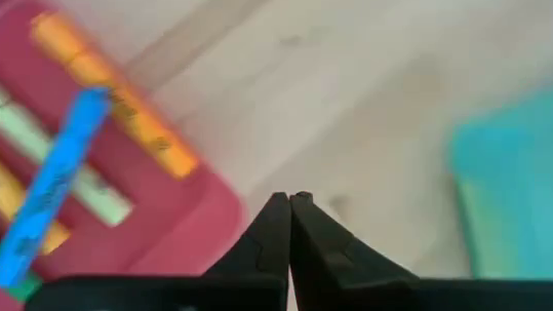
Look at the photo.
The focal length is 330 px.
How far back from the lens is the blue marker at (87, 113)? 17.7 cm.
How far from the camera would you say the orange marker at (61, 41) is? 18.2 cm.
From the image, estimate how long the blue marker at (87, 113) really is. 12.2 cm.
